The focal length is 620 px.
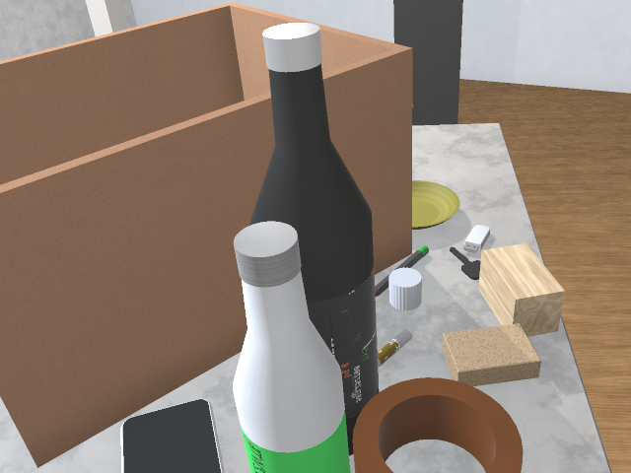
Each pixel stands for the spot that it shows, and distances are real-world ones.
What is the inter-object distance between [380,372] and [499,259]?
15.3cm

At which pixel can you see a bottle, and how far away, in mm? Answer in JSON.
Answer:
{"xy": [285, 364], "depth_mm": 309}

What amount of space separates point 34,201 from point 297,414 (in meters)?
0.216

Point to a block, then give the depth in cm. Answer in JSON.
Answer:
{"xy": [521, 289], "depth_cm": 53.1}

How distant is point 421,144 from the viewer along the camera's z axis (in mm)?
883

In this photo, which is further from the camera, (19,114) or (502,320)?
(19,114)

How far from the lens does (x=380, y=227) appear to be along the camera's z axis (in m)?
0.614

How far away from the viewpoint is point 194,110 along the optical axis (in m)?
0.763

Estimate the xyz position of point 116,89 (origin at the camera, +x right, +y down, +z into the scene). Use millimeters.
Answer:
(-221, -164, 693)

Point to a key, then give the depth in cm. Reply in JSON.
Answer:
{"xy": [467, 265], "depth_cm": 63.5}

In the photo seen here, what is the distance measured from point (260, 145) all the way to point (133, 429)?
9.56 inches

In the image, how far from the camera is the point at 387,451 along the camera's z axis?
1.481ft

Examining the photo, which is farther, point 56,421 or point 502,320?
point 502,320

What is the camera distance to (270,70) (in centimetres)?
33.0

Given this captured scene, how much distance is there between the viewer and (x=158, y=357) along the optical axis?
504 millimetres

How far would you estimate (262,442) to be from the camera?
330 millimetres

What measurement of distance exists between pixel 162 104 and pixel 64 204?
13.99 inches

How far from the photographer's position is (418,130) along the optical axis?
36.31 inches

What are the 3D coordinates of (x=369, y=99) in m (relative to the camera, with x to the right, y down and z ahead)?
(0.046, -0.118, 0.536)

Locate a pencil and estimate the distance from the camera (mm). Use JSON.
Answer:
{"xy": [406, 263], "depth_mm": 635}
